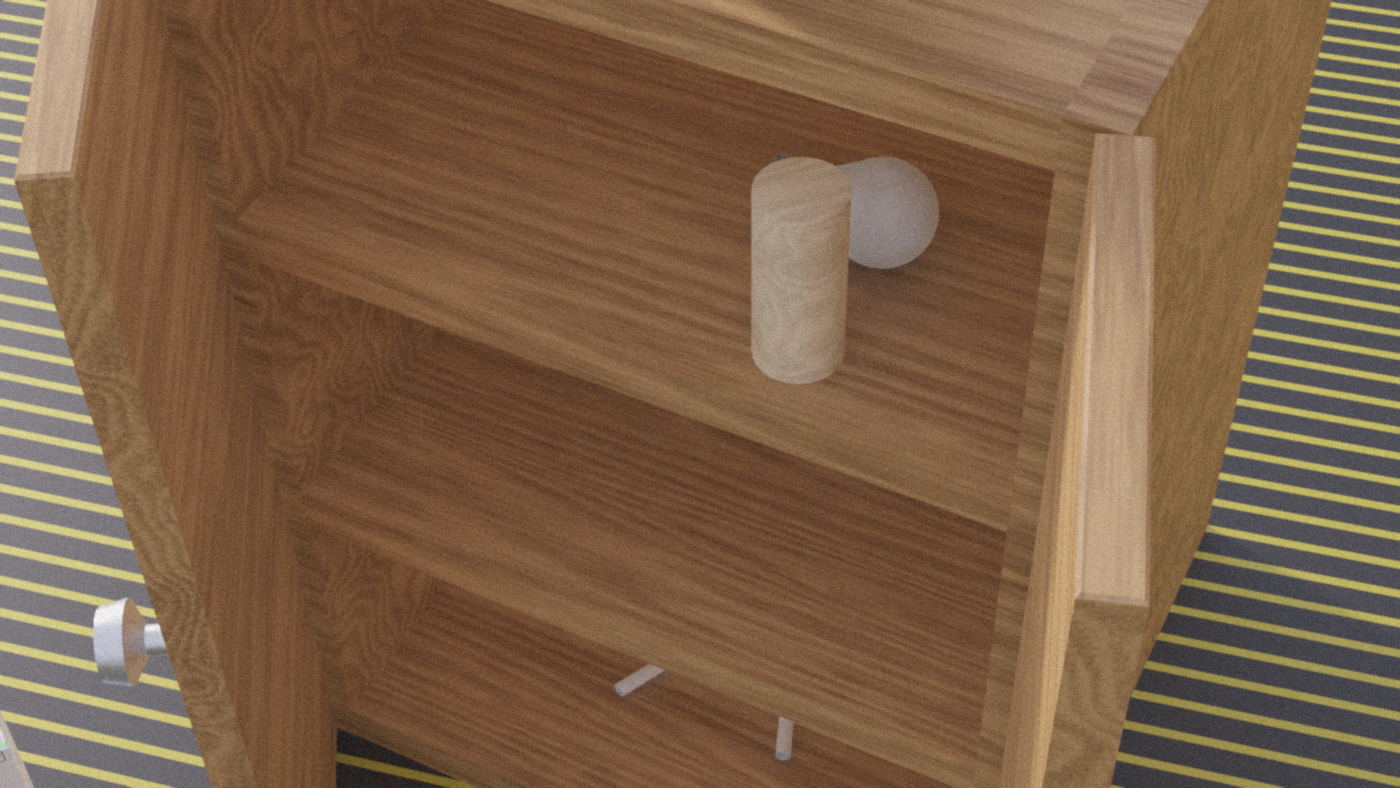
Prompt: Estimate the physical length of the cylinder at pixel (799, 268) from the picture.
Response: 0.069 metres

Prompt: Looking at the picture, what's the actual width of the cylinder at pixel (799, 268)?
Response: 0.027 metres

Prompt: What is the depth value of the cylinder at pixel (799, 268)?
Response: 0.604 metres

